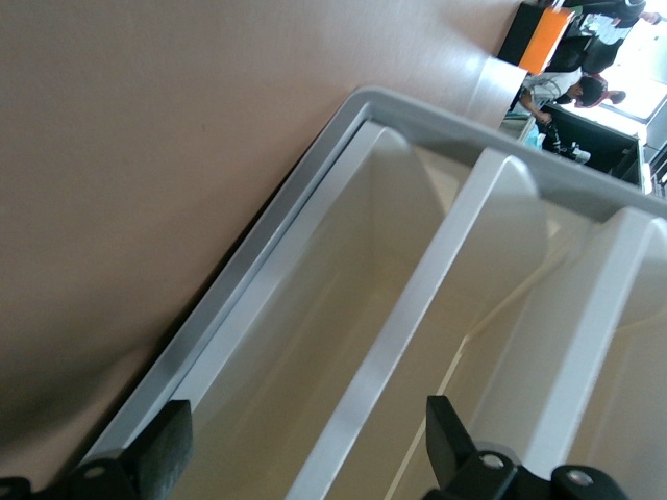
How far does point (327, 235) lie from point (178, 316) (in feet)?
0.275

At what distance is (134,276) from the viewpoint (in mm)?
147

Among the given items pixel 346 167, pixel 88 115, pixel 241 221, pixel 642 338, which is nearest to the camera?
pixel 88 115

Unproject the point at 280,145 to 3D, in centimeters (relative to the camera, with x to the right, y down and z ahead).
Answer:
(-2.6, -5.1, 19.0)

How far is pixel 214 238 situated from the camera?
0.588ft

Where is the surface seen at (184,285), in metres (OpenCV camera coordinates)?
(-0.067, 0.014, 0.178)

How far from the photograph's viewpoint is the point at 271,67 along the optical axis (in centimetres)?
15.6

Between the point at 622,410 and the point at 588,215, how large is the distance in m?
0.130

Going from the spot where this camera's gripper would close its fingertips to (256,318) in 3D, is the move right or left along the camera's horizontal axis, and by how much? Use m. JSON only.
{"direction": "left", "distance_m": 0.027}

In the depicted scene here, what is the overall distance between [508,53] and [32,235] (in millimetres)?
654

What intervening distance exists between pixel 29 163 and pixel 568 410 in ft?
0.607

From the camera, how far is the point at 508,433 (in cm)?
16.7

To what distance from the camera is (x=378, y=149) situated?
222 mm

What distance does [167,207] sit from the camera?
144 mm

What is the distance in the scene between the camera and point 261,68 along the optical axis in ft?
0.497

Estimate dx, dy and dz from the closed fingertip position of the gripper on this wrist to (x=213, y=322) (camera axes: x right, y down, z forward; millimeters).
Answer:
(-44, -32, 15)

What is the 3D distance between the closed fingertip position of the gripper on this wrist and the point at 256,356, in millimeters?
51

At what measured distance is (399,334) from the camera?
163 mm

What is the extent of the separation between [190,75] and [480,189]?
13.0 cm

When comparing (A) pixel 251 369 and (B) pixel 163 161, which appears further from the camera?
(A) pixel 251 369

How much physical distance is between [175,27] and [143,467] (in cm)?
12.5

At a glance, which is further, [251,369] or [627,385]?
[627,385]

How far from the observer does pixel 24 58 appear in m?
0.085

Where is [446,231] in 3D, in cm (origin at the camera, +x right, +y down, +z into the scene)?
(4.9, -1.0, 17.9)

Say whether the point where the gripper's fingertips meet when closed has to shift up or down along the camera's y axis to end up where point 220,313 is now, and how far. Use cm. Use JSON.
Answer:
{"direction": "up", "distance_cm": 3.6}

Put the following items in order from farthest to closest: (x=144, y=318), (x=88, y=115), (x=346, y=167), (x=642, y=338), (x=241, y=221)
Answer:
(x=642, y=338)
(x=346, y=167)
(x=241, y=221)
(x=144, y=318)
(x=88, y=115)

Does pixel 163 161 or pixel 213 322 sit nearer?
pixel 163 161
